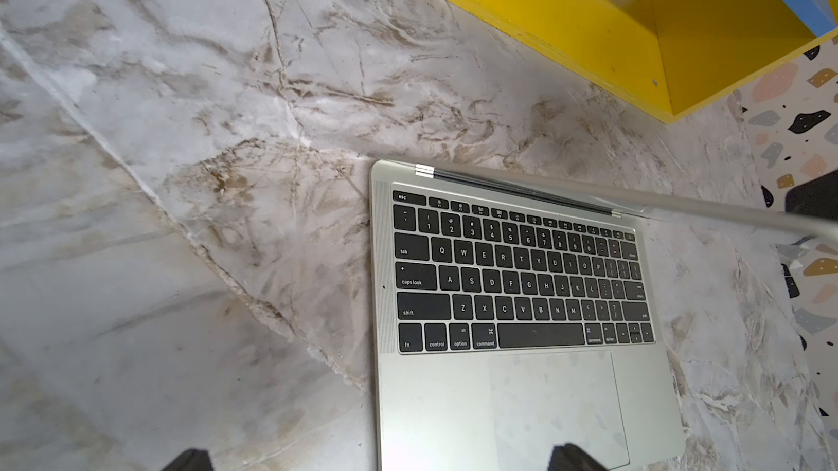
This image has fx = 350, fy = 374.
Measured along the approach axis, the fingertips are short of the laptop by 14 cm.
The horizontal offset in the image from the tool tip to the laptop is 10 cm right.
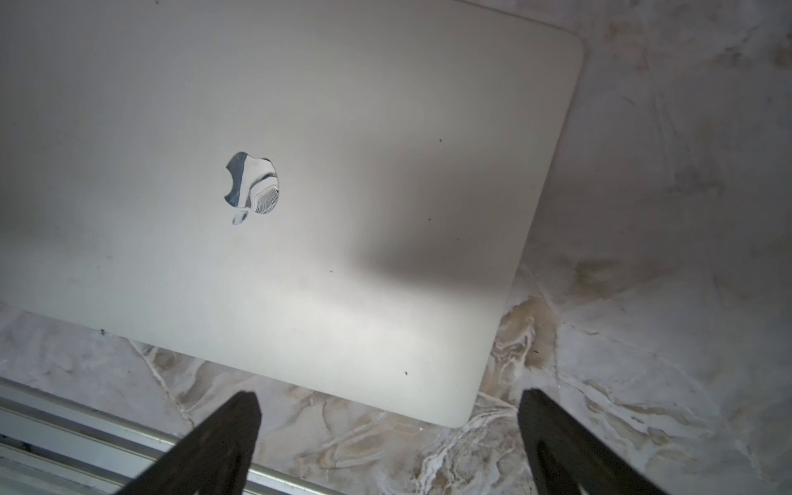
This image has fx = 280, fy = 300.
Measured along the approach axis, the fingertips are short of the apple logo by 10 cm.
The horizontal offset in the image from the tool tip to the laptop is 7 cm left.
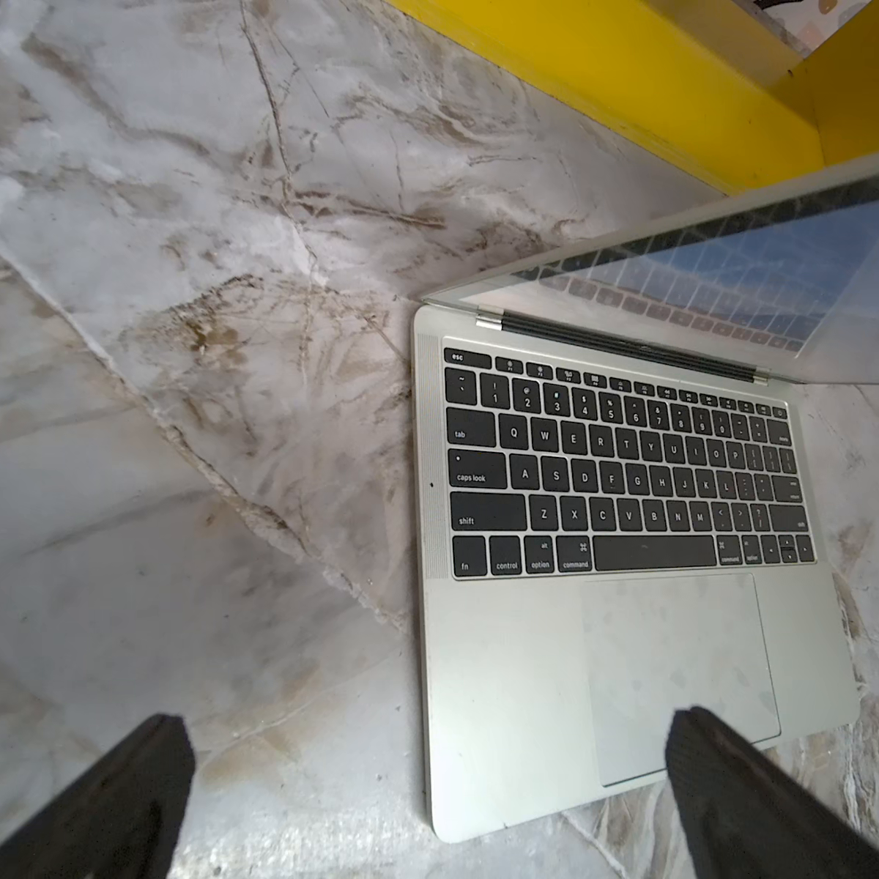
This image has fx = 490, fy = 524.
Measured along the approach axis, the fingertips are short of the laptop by 14 cm.
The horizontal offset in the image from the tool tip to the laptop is 10 cm right.
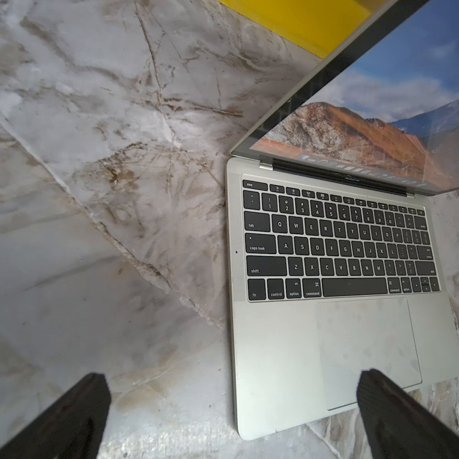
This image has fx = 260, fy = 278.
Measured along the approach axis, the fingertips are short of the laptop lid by 12 cm.
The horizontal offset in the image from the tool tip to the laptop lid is 14 cm right.
